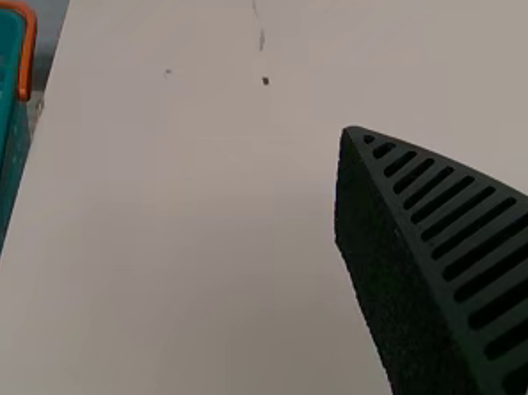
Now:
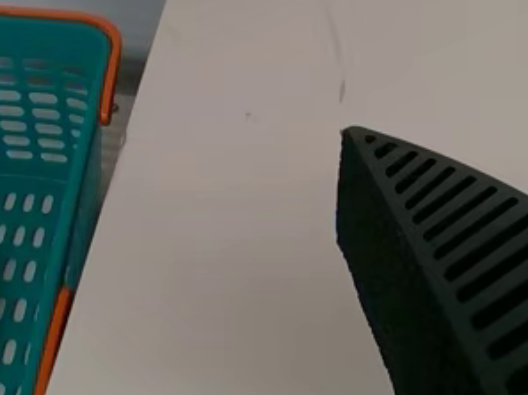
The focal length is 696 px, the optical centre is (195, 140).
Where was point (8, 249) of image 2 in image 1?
out of view
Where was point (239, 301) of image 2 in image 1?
[168, 255]
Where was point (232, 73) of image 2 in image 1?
[148, 37]
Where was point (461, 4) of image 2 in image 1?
out of view
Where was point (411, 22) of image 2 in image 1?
out of view
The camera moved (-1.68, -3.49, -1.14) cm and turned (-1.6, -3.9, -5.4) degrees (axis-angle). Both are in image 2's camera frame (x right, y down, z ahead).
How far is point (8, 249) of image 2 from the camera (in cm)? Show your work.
In image 1: out of view, so can't triangulate
Depth by eye ≈ 62.4 cm
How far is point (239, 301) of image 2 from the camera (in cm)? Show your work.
In image 1: (168, 255)
Lens distortion: small
Without the rotation = (168, 255) rotated by (1.6, 3.9, 5.4) degrees = (206, 234)
Disparity in y = 234 - 301 = -67 px
Pixels from centre = 234 - 140 = 94 px
Depth = (focal length × move down - pixels from centre × move ahead) / disparity = (696 × (-3.49) - 94 × (-1.14)) / (-67) = (-2429.04 - (-107.16)) / (-67) = -2321.88 / (-67) = 34.7 cm
